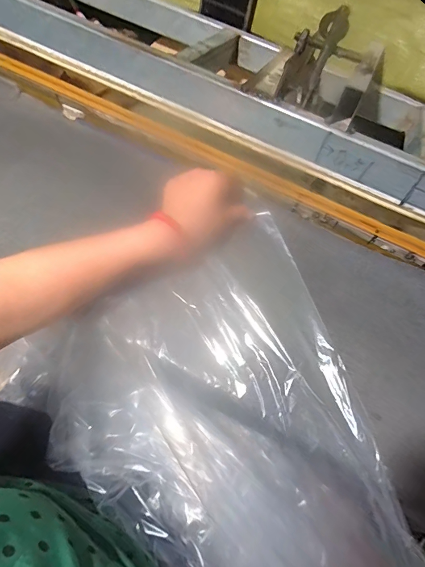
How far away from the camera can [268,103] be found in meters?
0.358

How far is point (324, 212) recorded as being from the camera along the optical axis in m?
0.434

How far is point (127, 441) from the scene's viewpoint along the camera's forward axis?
1.425ft

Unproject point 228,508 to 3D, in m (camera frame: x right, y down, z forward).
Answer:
(0.019, 0.269, 0.426)

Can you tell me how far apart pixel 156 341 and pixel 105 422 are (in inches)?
5.79

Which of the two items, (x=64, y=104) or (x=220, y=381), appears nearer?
(x=220, y=381)

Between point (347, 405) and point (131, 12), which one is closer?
point (347, 405)

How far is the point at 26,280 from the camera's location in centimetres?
30.1

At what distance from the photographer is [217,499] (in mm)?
431

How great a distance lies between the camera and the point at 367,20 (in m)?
0.451

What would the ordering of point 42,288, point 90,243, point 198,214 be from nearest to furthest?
point 42,288 → point 90,243 → point 198,214

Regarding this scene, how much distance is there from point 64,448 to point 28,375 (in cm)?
17.8

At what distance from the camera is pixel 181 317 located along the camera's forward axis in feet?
1.283

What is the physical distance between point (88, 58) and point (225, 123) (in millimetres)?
175

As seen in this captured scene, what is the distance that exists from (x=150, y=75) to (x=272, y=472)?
0.494 meters

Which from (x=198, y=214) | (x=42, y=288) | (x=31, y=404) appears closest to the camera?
(x=42, y=288)

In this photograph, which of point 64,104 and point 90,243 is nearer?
point 90,243

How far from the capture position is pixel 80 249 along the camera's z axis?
0.337 meters

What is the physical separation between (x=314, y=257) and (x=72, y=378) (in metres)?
0.342

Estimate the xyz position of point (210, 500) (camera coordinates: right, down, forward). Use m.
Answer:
(-0.003, 0.263, 0.431)

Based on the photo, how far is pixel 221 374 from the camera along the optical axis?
0.372m

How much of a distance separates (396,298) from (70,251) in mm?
372

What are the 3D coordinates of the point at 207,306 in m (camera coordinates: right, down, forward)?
(-0.006, 0.026, 0.399)
